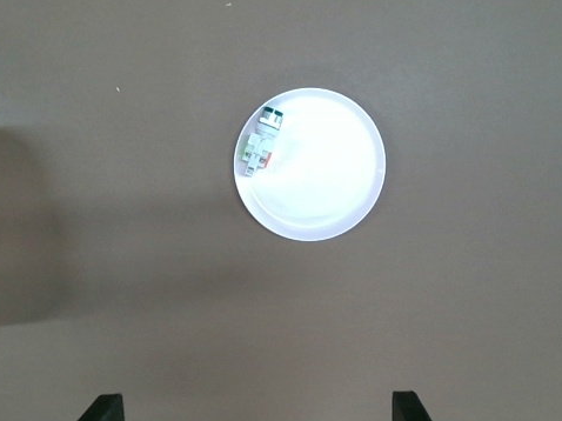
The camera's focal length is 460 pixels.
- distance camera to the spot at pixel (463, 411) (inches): 24.1
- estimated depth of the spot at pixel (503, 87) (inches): 21.8
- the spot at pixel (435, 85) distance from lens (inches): 21.9
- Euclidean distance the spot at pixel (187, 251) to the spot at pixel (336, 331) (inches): 8.8
